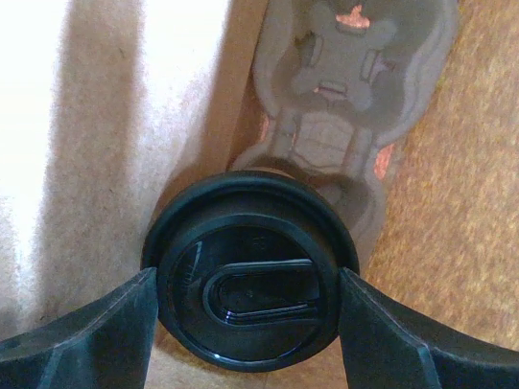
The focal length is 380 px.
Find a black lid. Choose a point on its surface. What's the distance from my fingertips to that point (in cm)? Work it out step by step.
Where the fingertips would meet: pixel (247, 277), depth ~ 14.9 cm
Black lid: pixel (248, 247), depth ~ 13.2 cm
Ahead = object depth - fingertip depth = 13.2 - 14.9 = -1.7 cm
Right of the fingertips ~ 0.1 cm
Down from the fingertips ~ -1.2 cm
Straight-line distance = sqrt(ahead**2 + right**2 + down**2) = sqrt((-1.7)**2 + 0.1**2 + (-1.2)**2) = 2.1 cm
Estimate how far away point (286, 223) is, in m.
0.12
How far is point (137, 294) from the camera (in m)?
0.12
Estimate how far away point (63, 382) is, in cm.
6.7
